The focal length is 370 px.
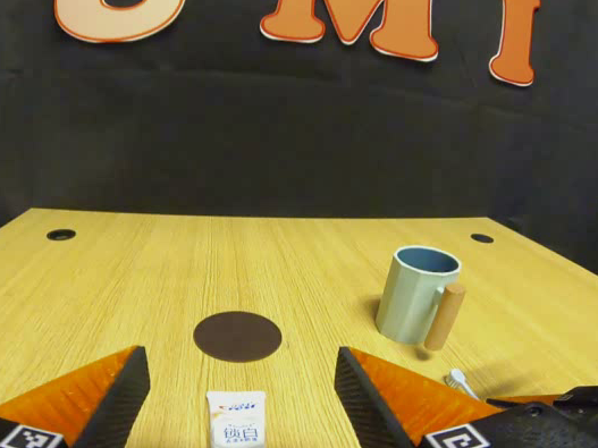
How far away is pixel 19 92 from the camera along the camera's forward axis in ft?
1.759

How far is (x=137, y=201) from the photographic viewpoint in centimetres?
71.7

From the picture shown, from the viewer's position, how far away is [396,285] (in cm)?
38.9

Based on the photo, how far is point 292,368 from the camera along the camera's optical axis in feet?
1.156

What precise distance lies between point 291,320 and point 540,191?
94.3cm

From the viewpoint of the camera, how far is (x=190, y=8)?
0.540m

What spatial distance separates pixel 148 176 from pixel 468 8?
2.791 ft

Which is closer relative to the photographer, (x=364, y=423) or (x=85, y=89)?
(x=364, y=423)

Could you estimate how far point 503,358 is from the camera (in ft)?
1.184

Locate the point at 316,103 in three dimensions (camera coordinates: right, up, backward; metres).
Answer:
(0.040, 0.270, -0.688)

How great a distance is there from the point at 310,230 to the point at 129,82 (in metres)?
0.493

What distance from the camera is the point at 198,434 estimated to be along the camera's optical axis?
248mm

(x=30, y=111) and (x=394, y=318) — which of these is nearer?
(x=394, y=318)

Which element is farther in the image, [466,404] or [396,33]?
[396,33]

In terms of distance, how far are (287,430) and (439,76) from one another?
0.788 metres

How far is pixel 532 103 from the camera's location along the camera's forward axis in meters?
0.792

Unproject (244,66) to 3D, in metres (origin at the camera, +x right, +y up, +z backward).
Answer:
(-0.095, 0.338, -0.622)
